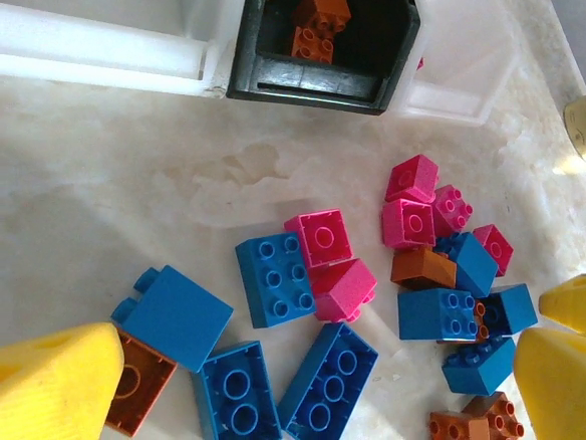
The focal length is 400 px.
**which way to nudge the arm for the blue lego near (182, 319), left or right**
left

**which way to nudge the arm for the flatter blue brick near (235, 402), left or right**
left

**which way to nudge the arm for the small blue brick near (437, 313), left or right**
right

**What distance along the pointing axis separates the jaws from the small blue brick near (437, 313) in cm? Digits only.**
12.3

